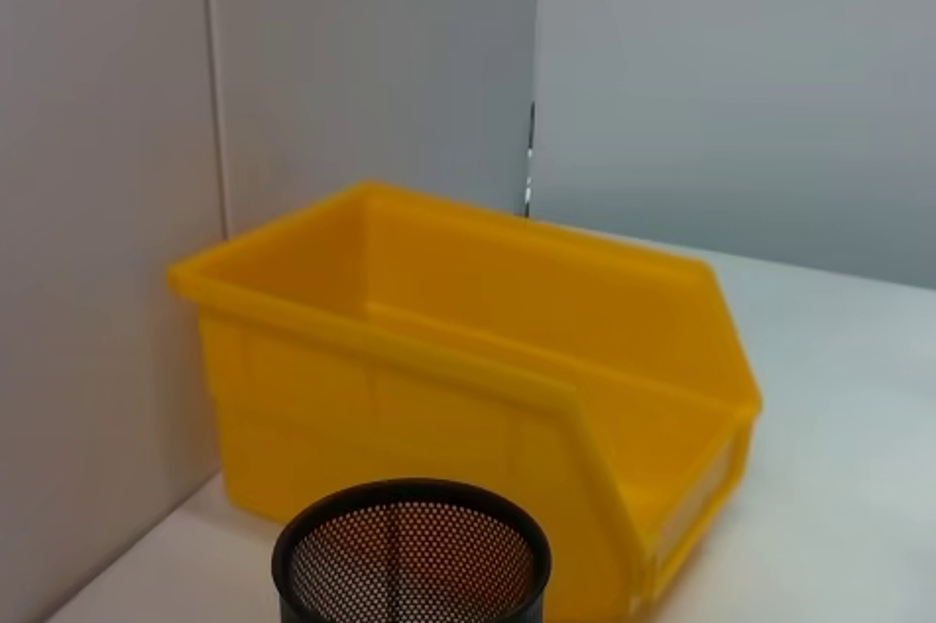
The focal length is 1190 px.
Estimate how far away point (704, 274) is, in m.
0.524
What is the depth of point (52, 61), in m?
0.415
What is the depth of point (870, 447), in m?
0.640
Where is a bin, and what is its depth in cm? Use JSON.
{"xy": [321, 368], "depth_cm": 47.6}
